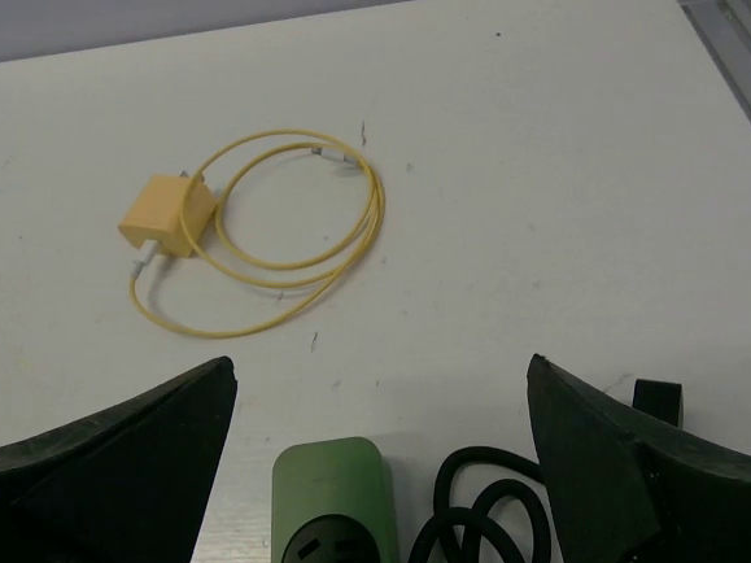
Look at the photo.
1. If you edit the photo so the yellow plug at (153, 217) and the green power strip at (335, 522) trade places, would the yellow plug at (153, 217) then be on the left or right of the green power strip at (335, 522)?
right
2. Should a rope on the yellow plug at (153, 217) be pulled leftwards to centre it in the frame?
no
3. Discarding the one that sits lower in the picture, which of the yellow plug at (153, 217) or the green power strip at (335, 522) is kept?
the yellow plug
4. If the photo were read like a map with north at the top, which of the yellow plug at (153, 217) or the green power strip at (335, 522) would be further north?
the yellow plug
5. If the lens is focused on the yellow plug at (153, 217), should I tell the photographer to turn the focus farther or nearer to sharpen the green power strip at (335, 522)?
nearer
